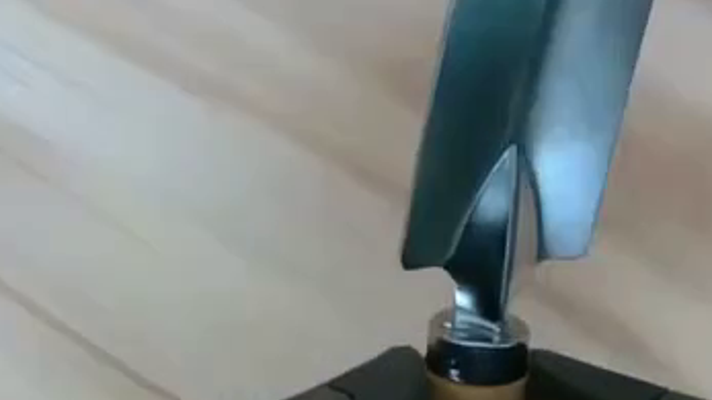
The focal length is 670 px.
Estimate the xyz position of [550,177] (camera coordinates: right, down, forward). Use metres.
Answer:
(0.027, -0.003, 0.089)

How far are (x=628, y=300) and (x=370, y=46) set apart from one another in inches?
3.07

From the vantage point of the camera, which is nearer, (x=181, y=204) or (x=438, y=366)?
(x=438, y=366)

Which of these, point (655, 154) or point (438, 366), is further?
point (655, 154)

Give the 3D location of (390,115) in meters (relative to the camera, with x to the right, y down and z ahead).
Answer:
(0.008, -0.017, 0.141)

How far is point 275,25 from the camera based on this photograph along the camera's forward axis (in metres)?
0.141

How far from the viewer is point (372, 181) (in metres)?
0.143

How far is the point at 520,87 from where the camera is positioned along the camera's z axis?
0.086 metres

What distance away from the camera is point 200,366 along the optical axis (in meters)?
0.149

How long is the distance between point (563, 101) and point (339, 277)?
0.236ft

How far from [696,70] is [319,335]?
0.321 ft

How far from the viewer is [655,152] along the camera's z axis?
138mm

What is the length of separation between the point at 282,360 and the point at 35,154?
0.221 ft

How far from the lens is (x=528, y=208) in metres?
0.089

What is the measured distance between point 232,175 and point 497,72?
74 mm

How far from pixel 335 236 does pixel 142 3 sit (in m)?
0.061

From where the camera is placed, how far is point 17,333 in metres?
0.150

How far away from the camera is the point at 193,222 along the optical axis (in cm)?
14.6

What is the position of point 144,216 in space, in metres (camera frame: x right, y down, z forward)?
(-0.045, 0.004, 0.146)

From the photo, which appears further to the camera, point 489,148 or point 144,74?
point 144,74

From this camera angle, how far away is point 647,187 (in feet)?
0.456
